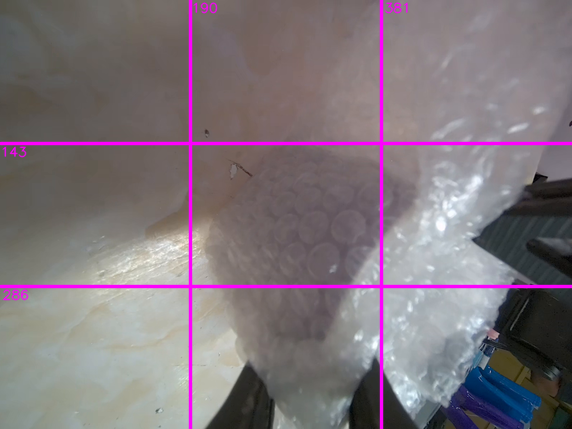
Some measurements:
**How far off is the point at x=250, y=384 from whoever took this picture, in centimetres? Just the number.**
6.8

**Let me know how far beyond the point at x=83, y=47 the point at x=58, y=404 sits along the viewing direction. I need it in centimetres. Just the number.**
3.7

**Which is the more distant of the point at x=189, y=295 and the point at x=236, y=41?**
point at x=189, y=295

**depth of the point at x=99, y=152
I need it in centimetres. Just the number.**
9.6

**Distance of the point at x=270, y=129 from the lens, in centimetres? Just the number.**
12.5

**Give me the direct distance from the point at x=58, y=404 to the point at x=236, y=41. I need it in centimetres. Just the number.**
17.4

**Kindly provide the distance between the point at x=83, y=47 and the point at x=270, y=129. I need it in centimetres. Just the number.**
7.3

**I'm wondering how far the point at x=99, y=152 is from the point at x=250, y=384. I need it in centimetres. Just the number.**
9.3

